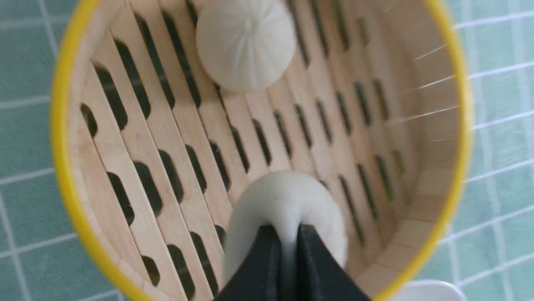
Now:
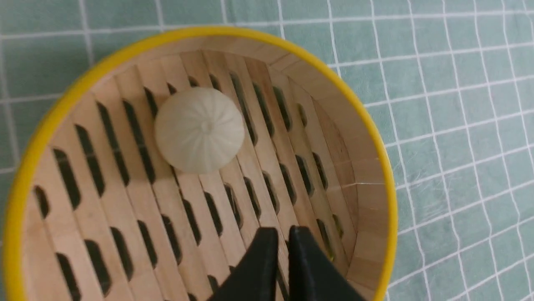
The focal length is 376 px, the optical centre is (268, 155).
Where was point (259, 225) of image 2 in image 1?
[311, 157]
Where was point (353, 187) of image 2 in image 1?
[419, 120]
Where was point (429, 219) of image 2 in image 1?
[507, 166]
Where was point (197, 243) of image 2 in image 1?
[246, 171]
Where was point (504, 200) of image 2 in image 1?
out of view
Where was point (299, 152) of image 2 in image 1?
[358, 77]
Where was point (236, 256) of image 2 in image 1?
[286, 188]
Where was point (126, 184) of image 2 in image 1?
[171, 106]
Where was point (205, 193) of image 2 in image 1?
[253, 120]
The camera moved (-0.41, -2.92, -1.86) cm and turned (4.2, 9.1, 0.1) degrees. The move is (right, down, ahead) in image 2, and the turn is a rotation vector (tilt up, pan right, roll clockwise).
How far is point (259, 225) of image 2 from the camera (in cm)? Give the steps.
Match in image 1: (311, 157)
Lens distortion: small
With the camera's turn undone = (311, 157) rotated by (-4.2, -9.1, -0.1) degrees = (251, 185)
Shift in y = 185 - 225 = -40 px
Pixels from centre = 185 - 155 = 30 px
Depth = (focal length × move down - pixels from centre × move ahead) / shift = (376 × (-2.92) - 30 × (-1.86)) / (-40) = (-1097.92 - (-55.8)) / (-40) = -1042.12 / (-40) = 26.1 cm
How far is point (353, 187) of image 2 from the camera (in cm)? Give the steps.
Match in image 1: (419, 120)
Lens distortion: small
With the camera's turn undone = (419, 120) rotated by (-4.2, -9.1, -0.1) degrees = (353, 149)
Shift in y = 149 - 187 = -38 px
Pixels from centre = 149 - 155 = -6 px
Depth = (focal length × move down - pixels from centre × move ahead) / shift = (376 × (-2.92) - (-6) × (-1.86)) / (-38) = (-1097.92 - 11.16) / (-38) = -1109.08 / (-38) = 29.2 cm
